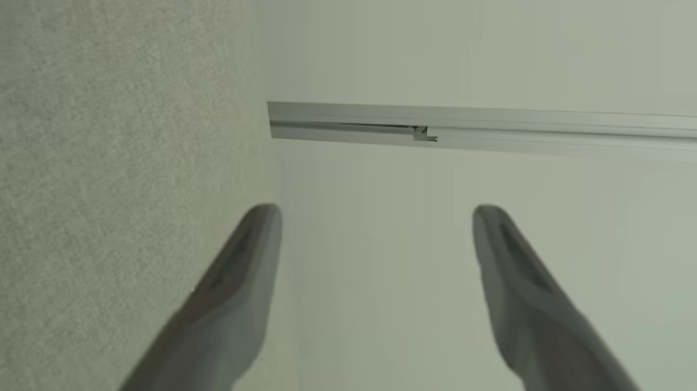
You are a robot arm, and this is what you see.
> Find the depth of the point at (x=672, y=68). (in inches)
Looks like 24 inches.
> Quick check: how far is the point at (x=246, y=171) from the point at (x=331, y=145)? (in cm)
Somewhere around 43 centimeters.
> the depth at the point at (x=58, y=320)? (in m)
0.18 meters, roughly.
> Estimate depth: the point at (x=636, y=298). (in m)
That's 0.78 meters.
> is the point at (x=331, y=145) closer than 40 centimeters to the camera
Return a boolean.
false
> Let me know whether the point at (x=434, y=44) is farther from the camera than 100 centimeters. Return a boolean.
false
